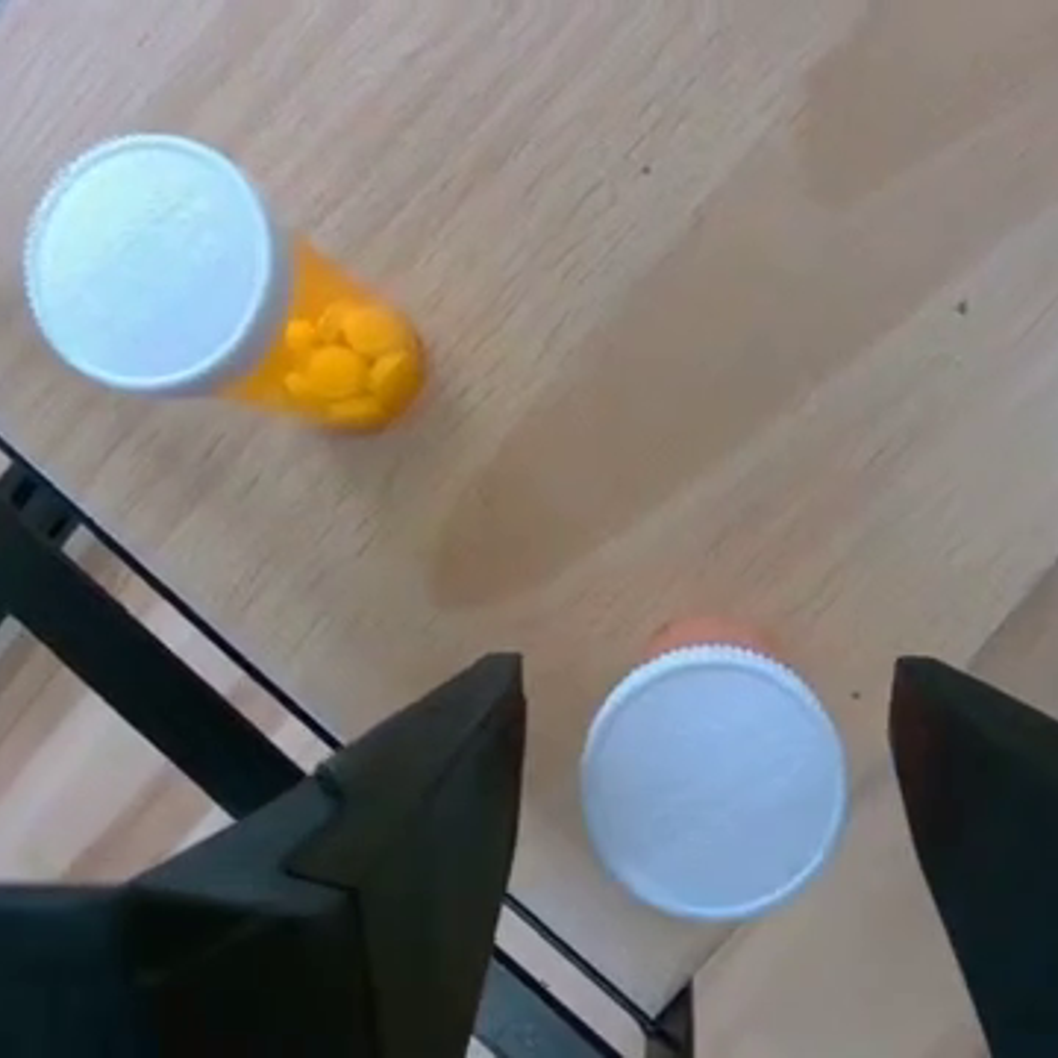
<question>Could you estimate how far the white cap at [715, 747] is from the camera?
Options: 94 millimetres | 147 millimetres</question>
<answer>94 millimetres</answer>
<question>Would a 50 millimetres slot accommodate the white cap at [715, 747] widthwise?
Options: No | Yes</question>
<answer>Yes</answer>
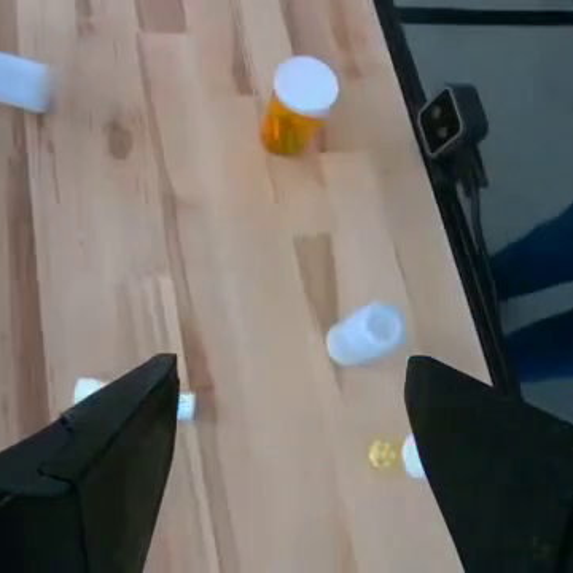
<question>Could you estimate how far the orange vial is from the camera?
Options: 353 millimetres | 174 millimetres</question>
<answer>353 millimetres</answer>
<question>Would a 23 millimetres slot accommodate the orange vial widthwise?
Options: No | Yes</question>
<answer>No</answer>
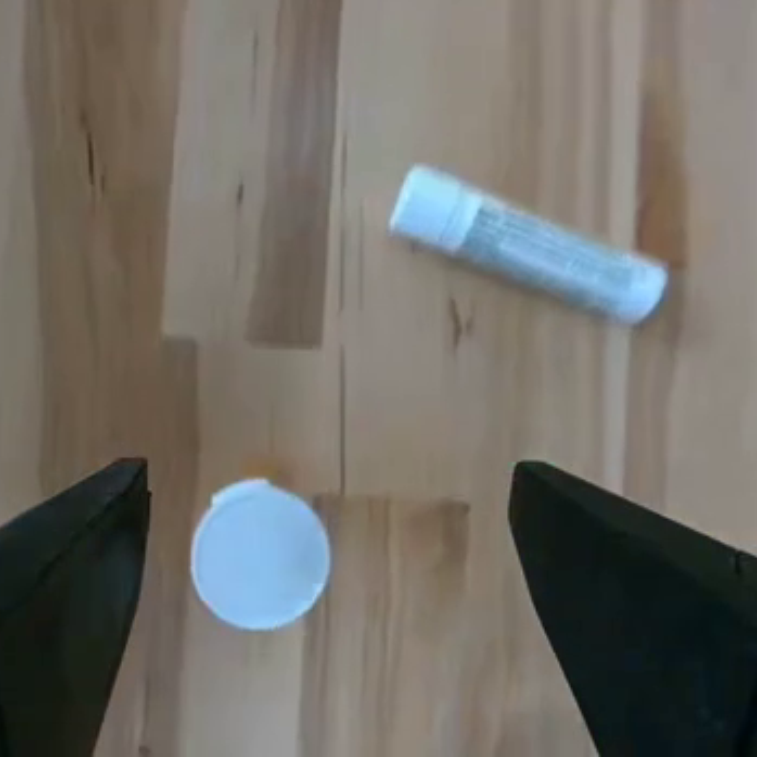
<question>Could you estimate how far the white cap at [285, 539] is from the camera?
Options: 408 millimetres | 132 millimetres | 280 millimetres | 192 millimetres</question>
<answer>132 millimetres</answer>
<question>Would a 30 millimetres slot accommodate the small bottle at [454, 217] widthwise?
Options: Yes | No</question>
<answer>Yes</answer>
